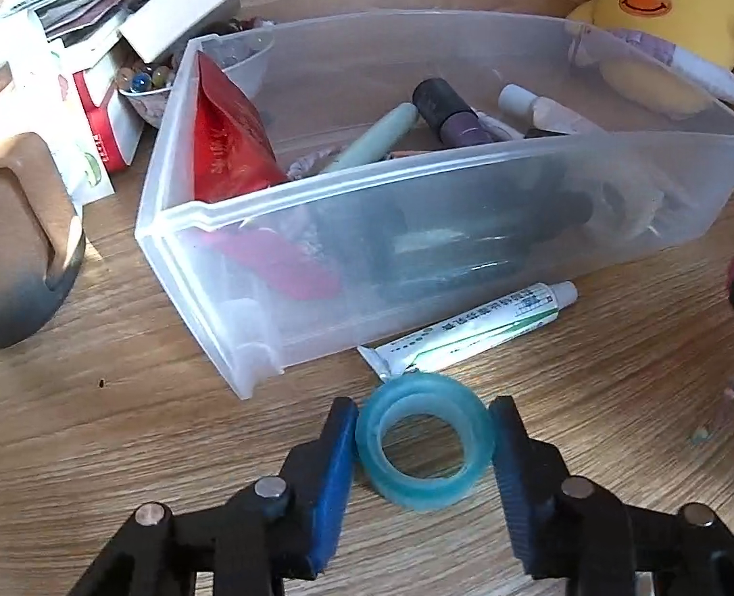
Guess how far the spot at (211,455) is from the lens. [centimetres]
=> 12.6 cm.
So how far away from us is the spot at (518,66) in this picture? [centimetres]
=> 23.5 cm.
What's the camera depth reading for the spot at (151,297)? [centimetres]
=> 17.0 cm.
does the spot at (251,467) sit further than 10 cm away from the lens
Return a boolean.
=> True
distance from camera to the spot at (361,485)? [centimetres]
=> 11.8 cm.
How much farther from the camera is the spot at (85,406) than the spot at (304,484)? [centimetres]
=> 5.5 cm.
